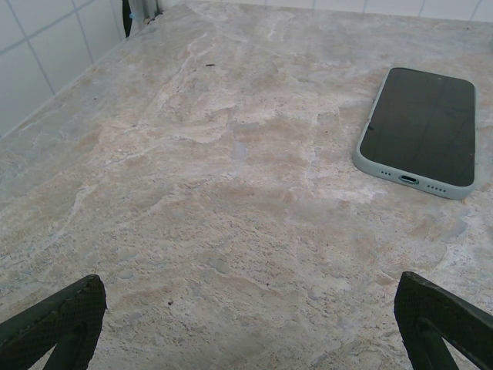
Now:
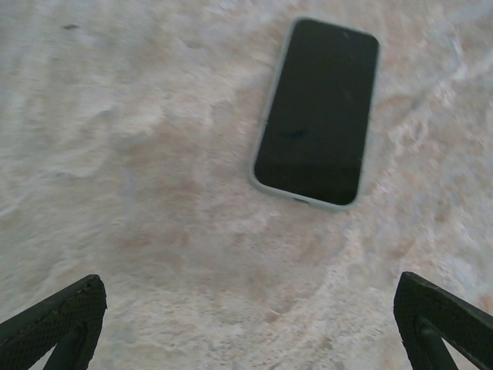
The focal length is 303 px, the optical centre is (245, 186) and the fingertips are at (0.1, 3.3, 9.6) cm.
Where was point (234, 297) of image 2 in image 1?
[339, 253]
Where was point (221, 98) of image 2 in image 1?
[326, 110]
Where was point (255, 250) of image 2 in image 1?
[361, 217]
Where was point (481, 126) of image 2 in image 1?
out of view
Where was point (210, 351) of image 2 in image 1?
[310, 300]
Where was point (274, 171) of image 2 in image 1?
[380, 152]
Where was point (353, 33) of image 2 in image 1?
[447, 77]
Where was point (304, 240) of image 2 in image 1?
[416, 217]
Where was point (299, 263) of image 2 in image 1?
[412, 235]
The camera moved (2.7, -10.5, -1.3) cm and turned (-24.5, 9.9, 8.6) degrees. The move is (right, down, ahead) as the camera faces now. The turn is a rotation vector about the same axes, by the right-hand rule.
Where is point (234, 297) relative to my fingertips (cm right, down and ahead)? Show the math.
Match in image 1: (339, 253)
Lens distortion: small
Without the rotation = (339, 253) rotated by (24.5, -9.9, -8.6) degrees = (283, 111)
Disparity in y = 111 - 297 = -186 px
Pixels from centre = 111 - 186 = -75 px
Depth = (focal length · move down - pixels from centre · move ahead) / disparity = (303 · (-10.5) - (-75) · (-1.3)) / (-186) = (-3181.5 - 97.5) / (-186) = -3279 / (-186) = 17.6 cm
Right of the camera = (x - centre x) · depth / focal length = (234 - 245) · 17.6 / 303 = -0.6 cm
Down from the camera = (y - centre y) · depth / focal length = (297 - 186) · 17.6 / 303 = 6.4 cm
Offset = (right, down, depth) - fingertips = (-0.6, 6.4, 17.6) - (0.1, 3.3, 9.6) = (-0.7, 3.1, 8.0) cm
Between the fingers? no
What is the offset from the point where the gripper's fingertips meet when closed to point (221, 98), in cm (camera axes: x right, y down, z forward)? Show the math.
Match in image 1: (326, 110)
Lens distortion: small
Without the rotation = (326, 110) rotated by (24.5, -9.9, -8.6) degrees = (258, -61)
Disparity in y = -61 - 98 = -159 px
Pixels from centre = -61 - 186 = -247 px
Depth = (focal length · move down - pixels from centre · move ahead) / disparity = (303 · (-10.5) - (-247) · (-1.3)) / (-159) = (-3181.5 - 321.1) / (-159) = -3502.6 / (-159) = 22.0 cm
Right of the camera = (x - centre x) · depth / focal length = (221 - 245) · 22.0 / 303 = -1.7 cm
Down from the camera = (y - centre y) · depth / focal length = (98 - 186) · 22.0 / 303 = -6.4 cm
Offset = (right, down, depth) - fingertips = (-1.7, -6.4, 22.0) - (0.1, 3.3, 9.6) = (-1.8, -9.7, 12.4) cm
Between the fingers? no
